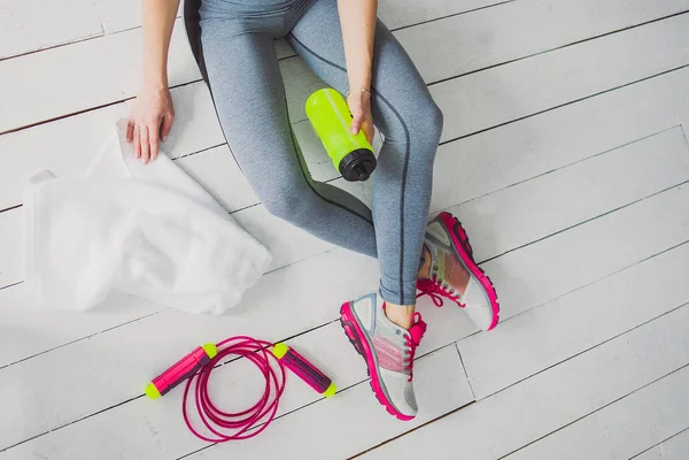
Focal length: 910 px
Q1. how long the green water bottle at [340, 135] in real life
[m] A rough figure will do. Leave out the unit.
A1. 0.2

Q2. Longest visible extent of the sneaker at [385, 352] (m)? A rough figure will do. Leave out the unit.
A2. 0.3

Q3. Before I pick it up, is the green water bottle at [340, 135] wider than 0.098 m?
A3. Nope

